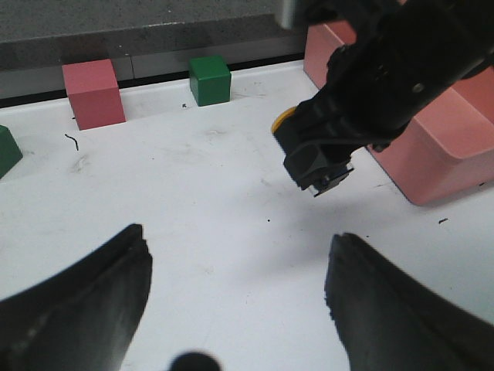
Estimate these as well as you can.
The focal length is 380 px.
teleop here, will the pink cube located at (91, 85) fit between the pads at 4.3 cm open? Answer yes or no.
no
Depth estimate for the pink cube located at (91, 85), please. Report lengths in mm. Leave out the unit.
462
